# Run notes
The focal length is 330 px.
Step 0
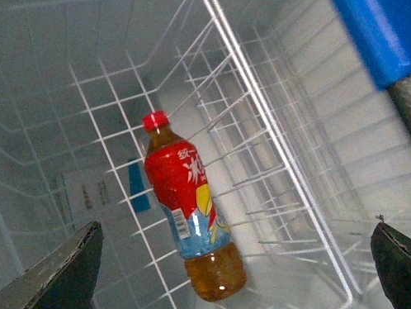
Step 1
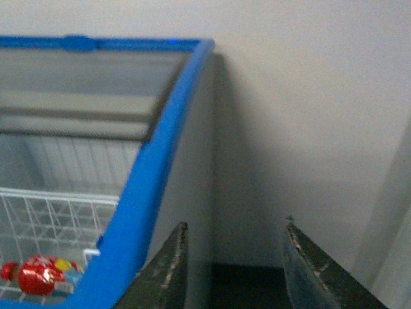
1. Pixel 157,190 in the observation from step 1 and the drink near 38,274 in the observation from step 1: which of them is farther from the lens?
the drink near 38,274 in the observation from step 1
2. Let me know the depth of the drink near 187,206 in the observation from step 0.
36.8 cm
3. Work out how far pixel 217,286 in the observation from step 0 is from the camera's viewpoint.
35.8 cm
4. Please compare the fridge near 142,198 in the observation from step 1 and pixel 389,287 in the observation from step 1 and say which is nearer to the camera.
the fridge near 142,198 in the observation from step 1
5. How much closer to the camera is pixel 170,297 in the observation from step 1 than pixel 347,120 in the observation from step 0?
44.9 cm
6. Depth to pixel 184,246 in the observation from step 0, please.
37.1 cm
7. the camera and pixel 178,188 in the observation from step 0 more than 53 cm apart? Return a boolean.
false
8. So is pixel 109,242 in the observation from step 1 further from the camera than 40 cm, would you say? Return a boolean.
false
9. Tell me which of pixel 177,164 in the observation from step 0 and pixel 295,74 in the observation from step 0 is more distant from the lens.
pixel 295,74 in the observation from step 0
